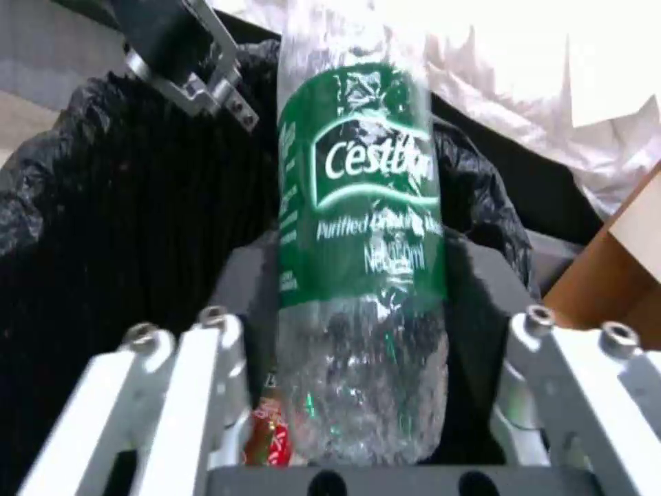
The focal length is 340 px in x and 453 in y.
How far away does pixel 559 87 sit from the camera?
0.619m

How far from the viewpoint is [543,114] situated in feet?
2.117

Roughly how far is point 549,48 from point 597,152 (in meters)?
0.212

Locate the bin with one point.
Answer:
(123, 207)

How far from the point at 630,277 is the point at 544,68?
580 millimetres

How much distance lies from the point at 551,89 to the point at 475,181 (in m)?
0.565

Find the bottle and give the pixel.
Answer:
(362, 226)

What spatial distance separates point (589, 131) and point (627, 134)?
0.071m

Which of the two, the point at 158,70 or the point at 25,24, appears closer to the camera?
the point at 158,70

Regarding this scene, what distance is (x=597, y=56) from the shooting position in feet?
1.912

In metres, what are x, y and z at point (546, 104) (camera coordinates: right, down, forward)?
(0.410, -0.206, 0.633)

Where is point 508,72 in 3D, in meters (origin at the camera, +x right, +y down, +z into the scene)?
(0.319, -0.238, 0.599)

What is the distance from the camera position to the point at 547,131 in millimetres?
664

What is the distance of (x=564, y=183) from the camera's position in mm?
788

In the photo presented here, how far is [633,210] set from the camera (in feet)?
2.481

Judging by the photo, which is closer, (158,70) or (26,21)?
(158,70)

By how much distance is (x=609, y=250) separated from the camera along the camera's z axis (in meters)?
0.820

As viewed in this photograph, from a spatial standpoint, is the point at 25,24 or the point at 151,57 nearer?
the point at 151,57

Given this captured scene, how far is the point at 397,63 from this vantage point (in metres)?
0.111
